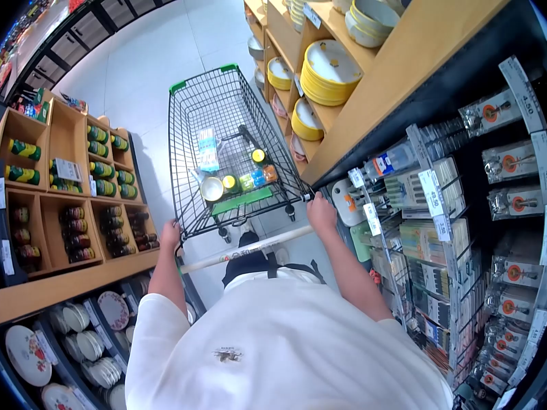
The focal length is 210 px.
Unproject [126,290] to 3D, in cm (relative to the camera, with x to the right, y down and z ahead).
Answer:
(-73.3, 41.6, 79.8)

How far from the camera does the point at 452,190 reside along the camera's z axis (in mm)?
378

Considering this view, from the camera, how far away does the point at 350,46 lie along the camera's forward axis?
372 mm

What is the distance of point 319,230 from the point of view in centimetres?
56.5

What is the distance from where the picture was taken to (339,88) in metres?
0.602

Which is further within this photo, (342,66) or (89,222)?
(89,222)

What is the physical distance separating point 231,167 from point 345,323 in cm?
99.4

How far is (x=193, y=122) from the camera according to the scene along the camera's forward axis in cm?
109.3

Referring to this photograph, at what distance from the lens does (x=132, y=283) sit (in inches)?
32.71

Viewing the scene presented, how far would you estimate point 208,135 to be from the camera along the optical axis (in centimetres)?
108.4

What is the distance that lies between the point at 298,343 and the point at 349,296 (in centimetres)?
21.1

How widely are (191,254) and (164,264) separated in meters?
1.089

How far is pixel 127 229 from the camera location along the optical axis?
1169 millimetres

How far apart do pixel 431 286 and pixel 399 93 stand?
23.79 inches

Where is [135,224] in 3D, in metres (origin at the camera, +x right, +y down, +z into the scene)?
(-1.072, 0.143, 1.382)

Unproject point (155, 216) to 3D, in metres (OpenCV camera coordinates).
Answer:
(-0.947, 0.085, 1.510)

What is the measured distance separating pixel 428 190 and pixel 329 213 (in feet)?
0.957

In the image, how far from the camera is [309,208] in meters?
0.615

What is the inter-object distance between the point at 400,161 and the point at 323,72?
1.238 feet
